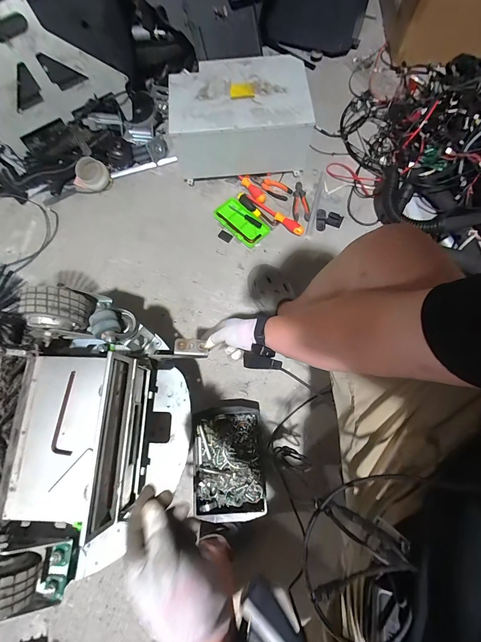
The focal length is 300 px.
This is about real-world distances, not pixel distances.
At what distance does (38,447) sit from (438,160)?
1.311 metres

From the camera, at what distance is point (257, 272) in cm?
92.2

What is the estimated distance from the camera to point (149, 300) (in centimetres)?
95.9

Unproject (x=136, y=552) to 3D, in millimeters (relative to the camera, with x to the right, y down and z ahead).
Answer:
(-105, 233, 305)

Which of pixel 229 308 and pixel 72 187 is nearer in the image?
pixel 229 308

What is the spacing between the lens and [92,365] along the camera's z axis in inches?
22.00

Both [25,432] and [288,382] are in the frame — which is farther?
[288,382]

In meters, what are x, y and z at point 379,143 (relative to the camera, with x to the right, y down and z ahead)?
(0.493, -0.630, 1.077)

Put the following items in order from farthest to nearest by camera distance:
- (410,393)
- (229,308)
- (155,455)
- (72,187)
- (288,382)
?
1. (72,187)
2. (229,308)
3. (288,382)
4. (155,455)
5. (410,393)

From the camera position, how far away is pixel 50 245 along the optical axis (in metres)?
1.012

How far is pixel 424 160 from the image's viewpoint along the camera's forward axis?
993 mm

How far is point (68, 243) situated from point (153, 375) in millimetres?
663

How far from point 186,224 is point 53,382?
2.259ft

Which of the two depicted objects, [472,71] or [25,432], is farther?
[472,71]

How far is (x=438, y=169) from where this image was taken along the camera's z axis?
3.236 feet

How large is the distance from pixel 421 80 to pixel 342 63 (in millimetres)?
309

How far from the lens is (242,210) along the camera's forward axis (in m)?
1.029

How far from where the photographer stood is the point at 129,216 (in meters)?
1.068

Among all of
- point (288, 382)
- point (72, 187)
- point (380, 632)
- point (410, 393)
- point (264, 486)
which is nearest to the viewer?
point (380, 632)

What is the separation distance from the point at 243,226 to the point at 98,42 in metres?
0.720

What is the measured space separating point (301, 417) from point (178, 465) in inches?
14.45

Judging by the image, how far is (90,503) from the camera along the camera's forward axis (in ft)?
1.394

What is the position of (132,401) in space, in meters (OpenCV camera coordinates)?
(-0.199, 0.148, 0.557)
